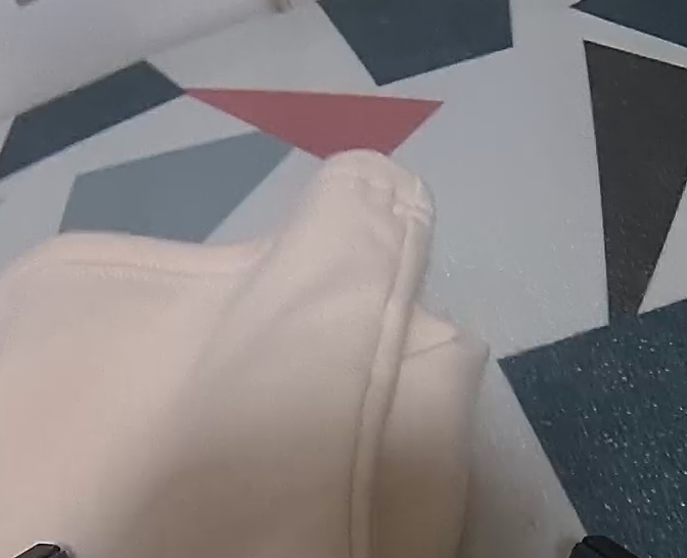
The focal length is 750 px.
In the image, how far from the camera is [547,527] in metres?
0.158

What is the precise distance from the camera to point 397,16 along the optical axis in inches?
14.07

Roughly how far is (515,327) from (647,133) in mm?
101

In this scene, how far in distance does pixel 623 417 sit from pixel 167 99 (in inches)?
10.26

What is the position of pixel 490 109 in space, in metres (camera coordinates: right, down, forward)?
(0.055, -0.064, 0.279)

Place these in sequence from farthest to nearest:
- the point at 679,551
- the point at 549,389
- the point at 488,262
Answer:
1. the point at 488,262
2. the point at 549,389
3. the point at 679,551

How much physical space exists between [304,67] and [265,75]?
0.062 feet

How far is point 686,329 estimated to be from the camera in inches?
7.36

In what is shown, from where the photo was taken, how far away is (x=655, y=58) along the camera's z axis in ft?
0.933

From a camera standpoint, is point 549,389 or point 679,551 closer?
point 679,551

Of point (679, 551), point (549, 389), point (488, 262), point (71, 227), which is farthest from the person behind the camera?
point (71, 227)

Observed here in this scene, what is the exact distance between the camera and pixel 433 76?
306 millimetres

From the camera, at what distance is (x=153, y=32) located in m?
0.399

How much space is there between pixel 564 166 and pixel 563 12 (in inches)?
4.69

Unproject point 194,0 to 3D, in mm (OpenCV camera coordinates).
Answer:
(-79, -153, 393)

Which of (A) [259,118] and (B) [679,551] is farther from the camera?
(A) [259,118]

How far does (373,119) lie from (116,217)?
10.6 cm

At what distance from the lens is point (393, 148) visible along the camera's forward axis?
10.77 inches

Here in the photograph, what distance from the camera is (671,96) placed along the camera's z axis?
10.36 inches

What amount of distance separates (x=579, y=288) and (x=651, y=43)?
0.149 metres

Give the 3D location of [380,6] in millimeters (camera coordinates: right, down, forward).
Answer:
(19, -138, 371)

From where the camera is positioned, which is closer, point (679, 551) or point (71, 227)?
point (679, 551)

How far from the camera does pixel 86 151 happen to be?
1.106 feet
